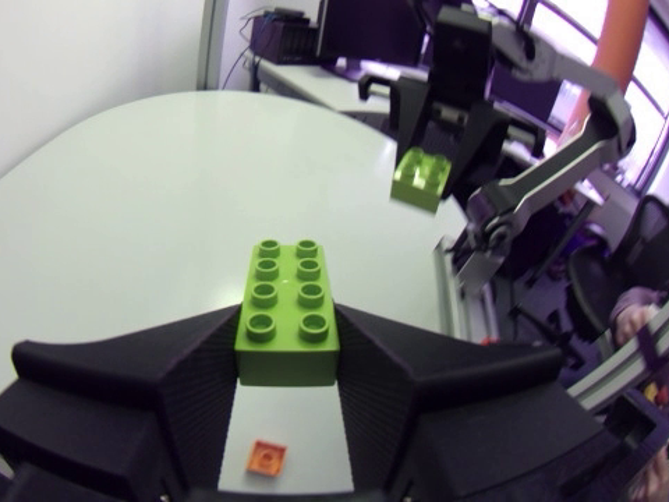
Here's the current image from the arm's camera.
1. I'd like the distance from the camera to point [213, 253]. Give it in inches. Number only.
16.5
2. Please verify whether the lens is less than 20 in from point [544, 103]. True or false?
False
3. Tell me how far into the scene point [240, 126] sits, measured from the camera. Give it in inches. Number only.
27.3
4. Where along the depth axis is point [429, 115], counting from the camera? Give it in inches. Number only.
9.2
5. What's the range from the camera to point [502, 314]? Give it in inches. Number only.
61.2
